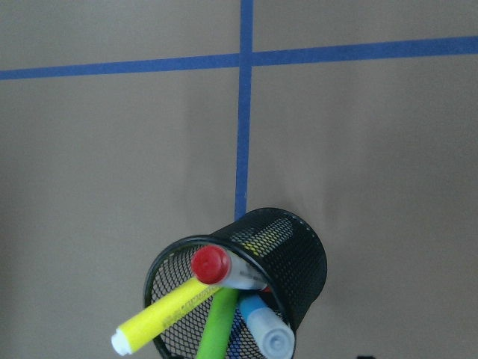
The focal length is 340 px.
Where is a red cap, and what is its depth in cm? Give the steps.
Position in the image: (211, 261)
Edge pixels: (195, 274), (227, 254)
Size in the image = sqrt((227 - 195)^2 + (274 - 254)^2) = 38 px
Real size: about 1.5 cm
Distance from the camera = focal length * real size / size in the image = 340 * 1.5 / 38 = 13.4 cm
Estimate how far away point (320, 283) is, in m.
0.242
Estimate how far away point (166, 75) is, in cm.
29.2
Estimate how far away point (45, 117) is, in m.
0.363
